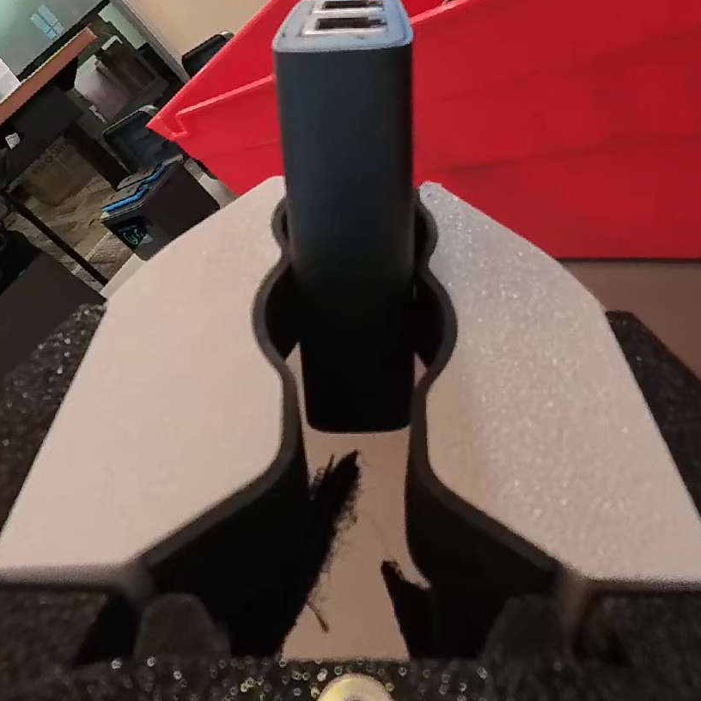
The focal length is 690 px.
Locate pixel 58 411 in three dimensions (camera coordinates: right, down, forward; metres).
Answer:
(-0.033, 0.006, 0.081)

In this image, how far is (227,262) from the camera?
0.101 m

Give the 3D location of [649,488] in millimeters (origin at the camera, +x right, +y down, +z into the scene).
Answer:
(30, 13, 74)

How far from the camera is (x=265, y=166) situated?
27.2cm

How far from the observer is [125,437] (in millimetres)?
78

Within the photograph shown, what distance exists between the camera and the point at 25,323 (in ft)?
1.552

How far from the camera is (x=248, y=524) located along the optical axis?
7.3 cm

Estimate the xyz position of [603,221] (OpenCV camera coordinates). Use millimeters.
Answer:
(73, -39, 196)

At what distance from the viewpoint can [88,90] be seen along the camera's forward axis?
4155 millimetres

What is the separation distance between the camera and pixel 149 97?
412.9cm

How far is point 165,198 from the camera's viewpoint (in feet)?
1.512

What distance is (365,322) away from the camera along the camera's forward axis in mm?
99
